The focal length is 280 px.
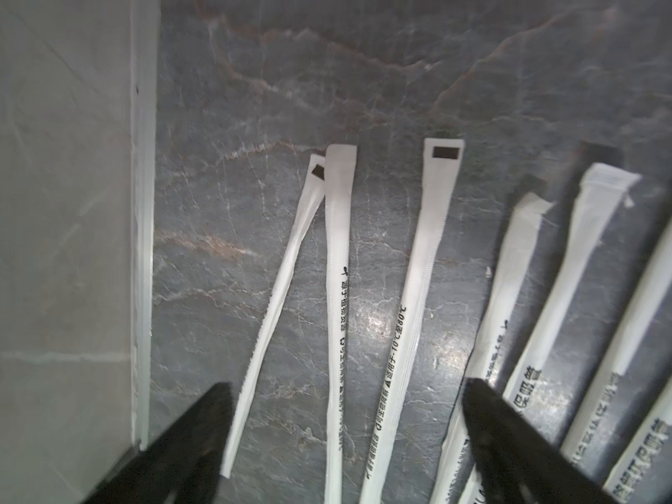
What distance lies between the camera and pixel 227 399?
100 mm

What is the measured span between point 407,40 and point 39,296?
0.885 ft

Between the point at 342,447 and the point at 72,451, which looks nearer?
the point at 342,447

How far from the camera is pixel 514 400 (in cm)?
13.3

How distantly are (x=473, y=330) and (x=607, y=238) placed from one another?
0.205 feet

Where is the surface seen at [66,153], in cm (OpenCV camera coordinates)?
(-17.0, -5.9, 18.4)

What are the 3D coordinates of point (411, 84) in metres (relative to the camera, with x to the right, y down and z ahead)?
(0.030, -0.063, 0.109)

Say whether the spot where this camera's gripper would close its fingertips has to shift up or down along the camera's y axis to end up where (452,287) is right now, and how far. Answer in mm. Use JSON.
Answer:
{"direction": "up", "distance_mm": 32}

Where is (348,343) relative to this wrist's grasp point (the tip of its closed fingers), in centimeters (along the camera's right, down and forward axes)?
(0.3, -0.1, 5.8)

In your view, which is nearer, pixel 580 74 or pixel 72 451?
pixel 580 74

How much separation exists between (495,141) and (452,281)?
58 millimetres

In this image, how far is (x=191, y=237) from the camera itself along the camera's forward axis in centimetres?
16.7

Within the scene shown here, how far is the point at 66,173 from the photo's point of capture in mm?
189

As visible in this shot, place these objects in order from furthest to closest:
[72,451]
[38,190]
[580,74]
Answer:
[72,451] > [38,190] > [580,74]

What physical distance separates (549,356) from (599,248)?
5.0 centimetres

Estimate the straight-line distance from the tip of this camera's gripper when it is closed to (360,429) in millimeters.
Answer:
90

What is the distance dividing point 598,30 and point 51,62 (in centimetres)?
25.9

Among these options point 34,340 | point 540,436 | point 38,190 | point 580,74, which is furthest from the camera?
point 34,340

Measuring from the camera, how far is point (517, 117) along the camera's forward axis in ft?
0.333

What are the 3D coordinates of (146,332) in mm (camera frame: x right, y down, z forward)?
(-138, 55, 215)

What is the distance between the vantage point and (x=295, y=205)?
0.461 feet

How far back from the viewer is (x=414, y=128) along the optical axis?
0.114 meters

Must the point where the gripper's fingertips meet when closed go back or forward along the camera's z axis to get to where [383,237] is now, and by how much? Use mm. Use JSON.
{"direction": "forward", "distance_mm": 35}

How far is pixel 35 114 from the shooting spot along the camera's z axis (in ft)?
0.539

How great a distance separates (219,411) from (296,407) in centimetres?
9.7

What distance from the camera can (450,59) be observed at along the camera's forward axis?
10.3cm

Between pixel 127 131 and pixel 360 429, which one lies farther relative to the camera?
pixel 127 131
